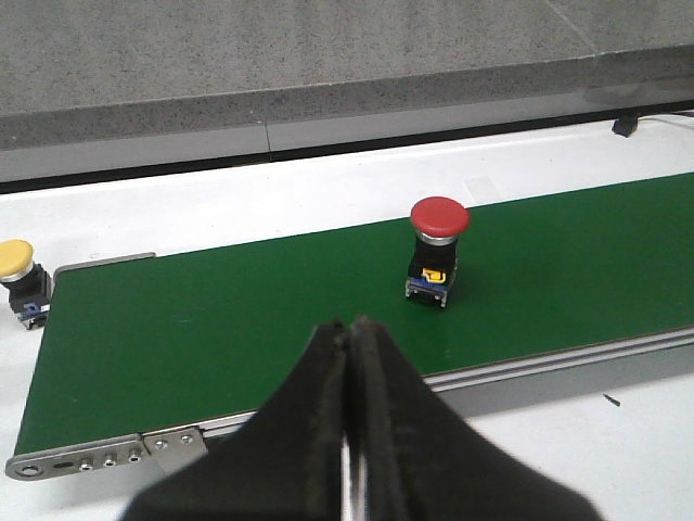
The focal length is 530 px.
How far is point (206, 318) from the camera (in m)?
0.385
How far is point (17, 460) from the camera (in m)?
0.316
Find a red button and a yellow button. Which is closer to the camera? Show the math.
Red button: at (437, 216), depth ≈ 33.9 cm
Yellow button: at (15, 252), depth ≈ 43.0 cm
Compare the depths: 33.9 < 43.0
Closer: red button
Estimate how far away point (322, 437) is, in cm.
7.2
